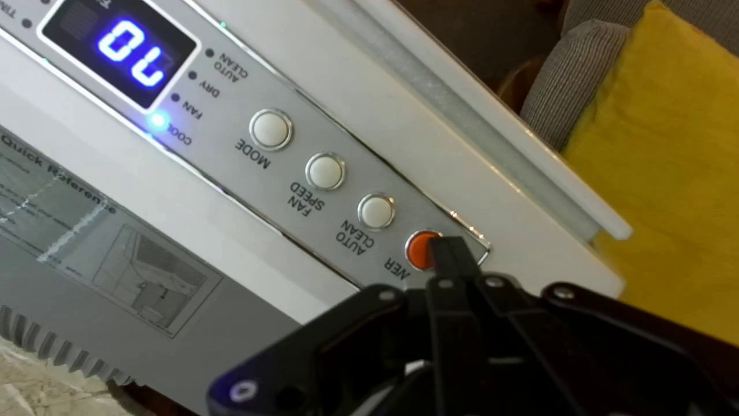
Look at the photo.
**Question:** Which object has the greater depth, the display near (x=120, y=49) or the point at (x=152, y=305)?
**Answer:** point at (x=152, y=305)

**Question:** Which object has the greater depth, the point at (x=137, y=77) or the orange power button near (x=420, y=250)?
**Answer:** orange power button near (x=420, y=250)

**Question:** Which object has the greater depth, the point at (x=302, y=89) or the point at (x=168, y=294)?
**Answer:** point at (x=168, y=294)

